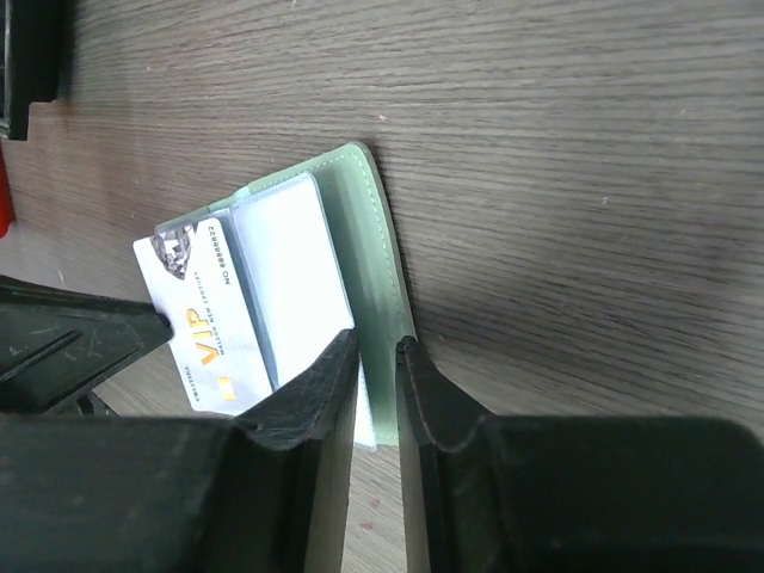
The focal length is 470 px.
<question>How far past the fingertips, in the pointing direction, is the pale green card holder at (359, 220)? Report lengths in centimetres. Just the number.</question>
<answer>3.1</answer>
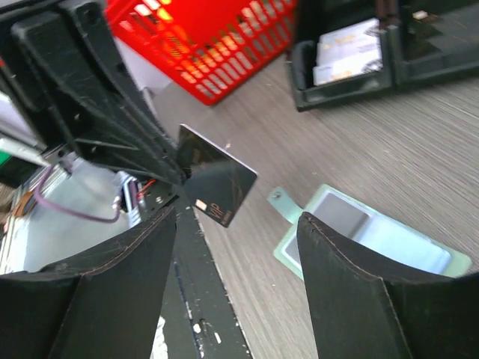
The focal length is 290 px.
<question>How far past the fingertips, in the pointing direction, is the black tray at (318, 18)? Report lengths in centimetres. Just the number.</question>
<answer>39.7</answer>
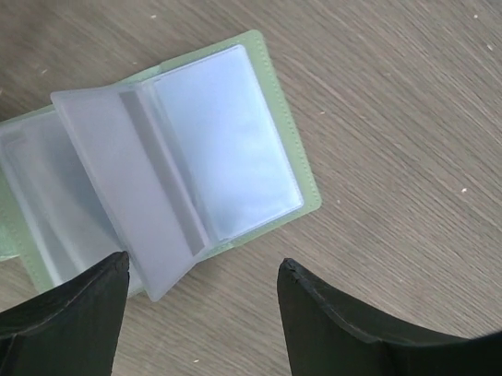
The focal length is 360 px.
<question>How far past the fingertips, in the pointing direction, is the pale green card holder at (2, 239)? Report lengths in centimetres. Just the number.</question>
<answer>2.6</answer>
